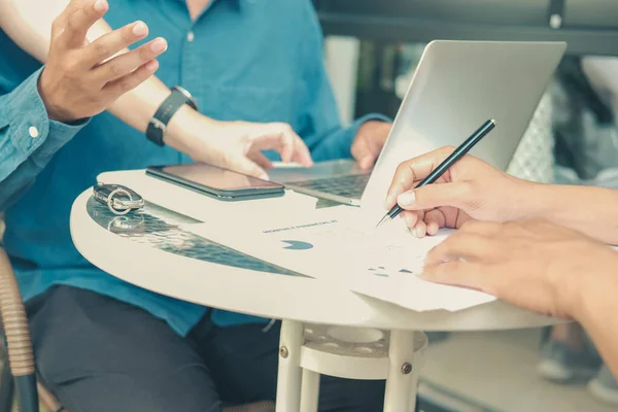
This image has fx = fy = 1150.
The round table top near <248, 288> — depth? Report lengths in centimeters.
104.6cm

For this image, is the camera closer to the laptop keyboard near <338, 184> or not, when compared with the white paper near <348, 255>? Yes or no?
no

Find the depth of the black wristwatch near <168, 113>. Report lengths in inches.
55.9in

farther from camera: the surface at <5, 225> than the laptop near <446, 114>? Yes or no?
yes

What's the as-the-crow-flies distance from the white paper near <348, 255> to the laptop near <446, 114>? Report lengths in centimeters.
23.7cm

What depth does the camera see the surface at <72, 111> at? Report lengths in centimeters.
128.7cm

